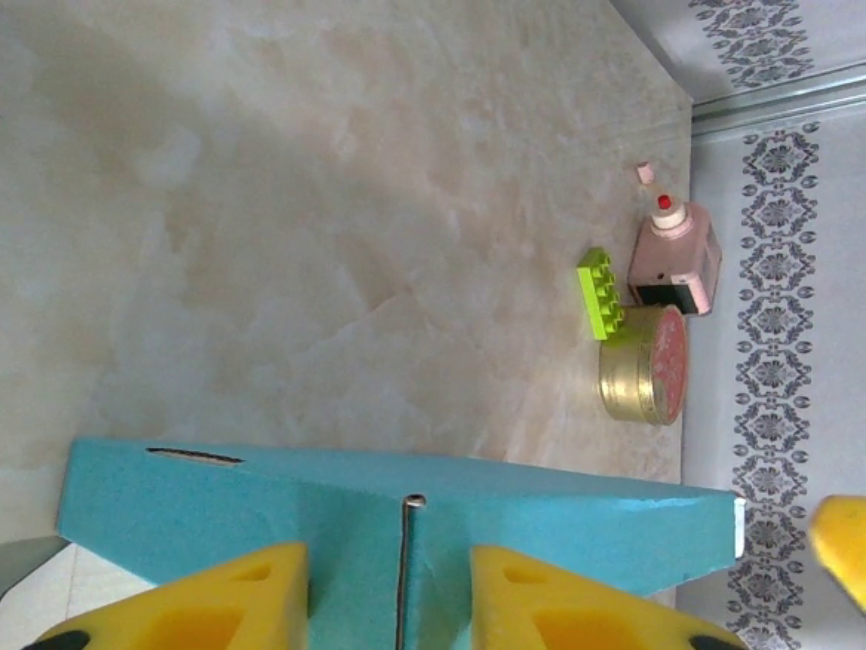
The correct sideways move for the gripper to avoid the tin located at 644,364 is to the left.
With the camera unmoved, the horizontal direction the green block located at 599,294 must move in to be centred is left.
